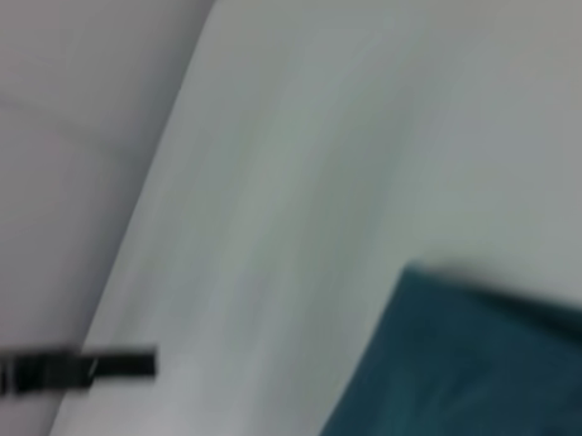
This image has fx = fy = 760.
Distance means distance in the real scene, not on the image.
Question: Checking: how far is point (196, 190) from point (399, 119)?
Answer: ~27.9 centimeters

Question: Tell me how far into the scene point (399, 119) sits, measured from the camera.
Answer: ~51.4 centimeters

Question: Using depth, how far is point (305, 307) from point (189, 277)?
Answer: ~19.7 centimeters

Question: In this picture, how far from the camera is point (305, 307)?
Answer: ~51.9 centimeters

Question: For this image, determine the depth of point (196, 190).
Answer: ~73.8 centimeters

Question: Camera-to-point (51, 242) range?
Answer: ~91.0 centimeters

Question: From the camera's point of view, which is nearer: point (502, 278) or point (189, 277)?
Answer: point (502, 278)

